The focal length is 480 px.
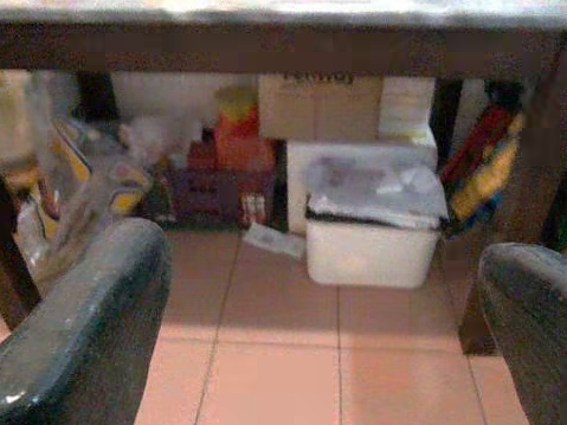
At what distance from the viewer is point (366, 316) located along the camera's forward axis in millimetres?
1100

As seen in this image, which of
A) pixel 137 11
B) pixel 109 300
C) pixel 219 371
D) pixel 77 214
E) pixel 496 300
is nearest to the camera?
pixel 109 300

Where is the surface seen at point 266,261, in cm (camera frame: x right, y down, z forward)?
(-4.2, 12.6, 126.0)

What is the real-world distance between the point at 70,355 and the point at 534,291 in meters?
0.07

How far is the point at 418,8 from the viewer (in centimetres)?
61.0

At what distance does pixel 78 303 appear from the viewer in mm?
70

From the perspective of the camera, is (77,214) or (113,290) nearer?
(113,290)

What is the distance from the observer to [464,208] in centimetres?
115.5

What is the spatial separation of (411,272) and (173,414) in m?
0.60

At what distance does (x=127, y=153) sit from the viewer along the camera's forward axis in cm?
124.5

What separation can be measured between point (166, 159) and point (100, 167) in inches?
7.72

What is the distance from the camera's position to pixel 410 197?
1.05 metres

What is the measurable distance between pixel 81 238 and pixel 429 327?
86.6 centimetres

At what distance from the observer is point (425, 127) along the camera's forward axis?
1.20 m

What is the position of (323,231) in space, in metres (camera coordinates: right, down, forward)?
(0.089, 0.042, 1.068)

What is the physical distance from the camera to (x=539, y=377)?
0.08 metres

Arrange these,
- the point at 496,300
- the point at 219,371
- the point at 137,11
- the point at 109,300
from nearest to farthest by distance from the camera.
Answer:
1. the point at 109,300
2. the point at 496,300
3. the point at 137,11
4. the point at 219,371

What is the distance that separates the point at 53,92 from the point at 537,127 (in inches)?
42.92

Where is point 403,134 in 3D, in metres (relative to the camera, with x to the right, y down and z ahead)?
(0.299, -0.196, 1.207)

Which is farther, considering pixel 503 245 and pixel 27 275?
pixel 27 275

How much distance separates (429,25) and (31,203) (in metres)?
1.07

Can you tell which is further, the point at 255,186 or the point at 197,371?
the point at 255,186

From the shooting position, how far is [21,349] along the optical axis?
63mm
